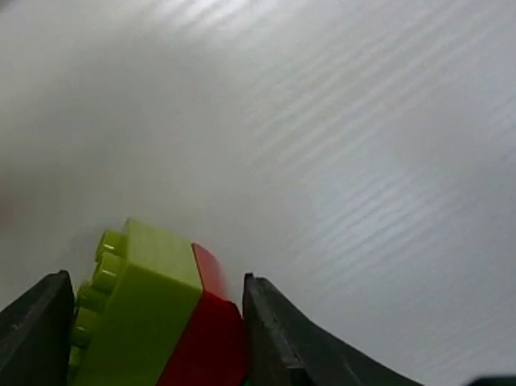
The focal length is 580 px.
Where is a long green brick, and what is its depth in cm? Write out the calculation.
Pixel: (141, 296)
Endpoints: (73, 338), (158, 375)
Apparent size = √((158 - 73)² + (375 - 338)²) = 93 px
True size ≈ 2.2 cm
Distance from the camera = focal length · true size / apparent size = 580 · 2.2 / 93 = 13.7 cm
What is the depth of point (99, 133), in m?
0.182
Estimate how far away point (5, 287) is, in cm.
19.4
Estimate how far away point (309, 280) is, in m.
0.196
